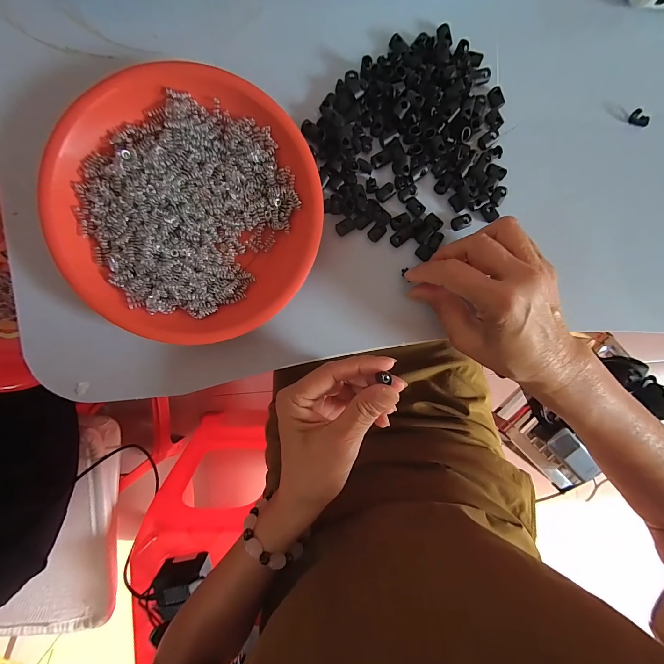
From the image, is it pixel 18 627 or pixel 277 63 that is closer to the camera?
pixel 277 63

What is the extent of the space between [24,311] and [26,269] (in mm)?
33

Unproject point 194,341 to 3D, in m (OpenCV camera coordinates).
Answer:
(-0.106, 0.007, 0.243)

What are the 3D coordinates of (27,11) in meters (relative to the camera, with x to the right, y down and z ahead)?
(-0.223, -0.235, 0.230)

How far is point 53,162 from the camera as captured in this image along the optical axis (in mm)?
223

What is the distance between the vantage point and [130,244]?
23.5cm

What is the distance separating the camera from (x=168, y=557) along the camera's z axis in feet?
1.72

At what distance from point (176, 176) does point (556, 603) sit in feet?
1.21

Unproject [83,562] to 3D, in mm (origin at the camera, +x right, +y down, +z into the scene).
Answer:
(-423, 393, 535)

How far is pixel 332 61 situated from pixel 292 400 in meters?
0.27

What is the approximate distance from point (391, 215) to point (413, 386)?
0.23 meters

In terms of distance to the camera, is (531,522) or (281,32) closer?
(281,32)

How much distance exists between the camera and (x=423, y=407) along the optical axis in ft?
1.31

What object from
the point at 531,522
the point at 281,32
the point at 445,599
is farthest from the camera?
the point at 531,522

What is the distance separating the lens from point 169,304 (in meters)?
0.24

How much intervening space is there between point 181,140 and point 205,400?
85.9 cm

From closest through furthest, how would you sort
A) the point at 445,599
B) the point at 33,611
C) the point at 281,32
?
the point at 445,599, the point at 281,32, the point at 33,611

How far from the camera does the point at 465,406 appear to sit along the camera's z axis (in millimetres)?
397

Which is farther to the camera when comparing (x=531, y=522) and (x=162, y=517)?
(x=162, y=517)

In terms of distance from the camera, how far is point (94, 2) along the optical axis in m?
0.24

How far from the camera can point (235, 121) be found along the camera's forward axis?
0.24 meters

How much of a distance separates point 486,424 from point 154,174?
0.44m

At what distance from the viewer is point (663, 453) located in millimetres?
243
